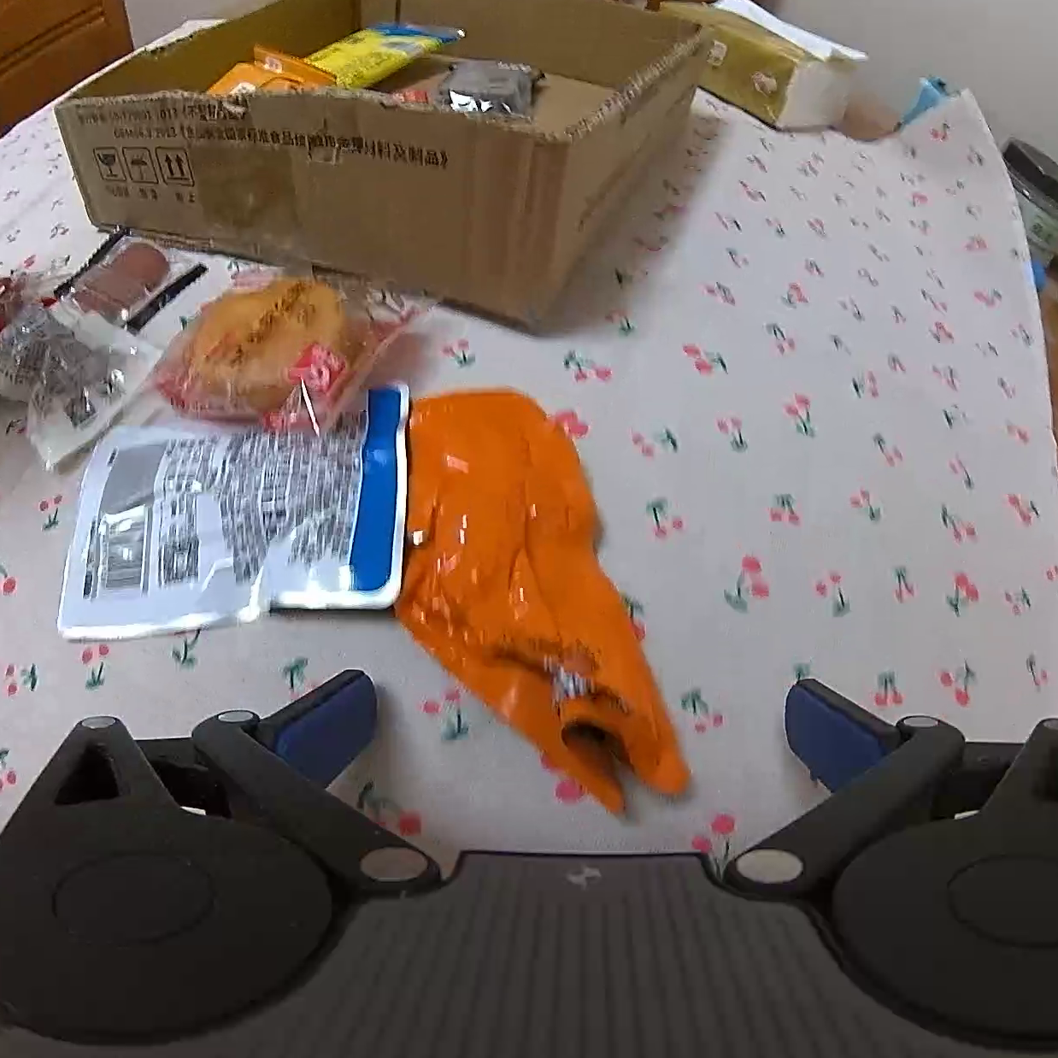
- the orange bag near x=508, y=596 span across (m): 0.05
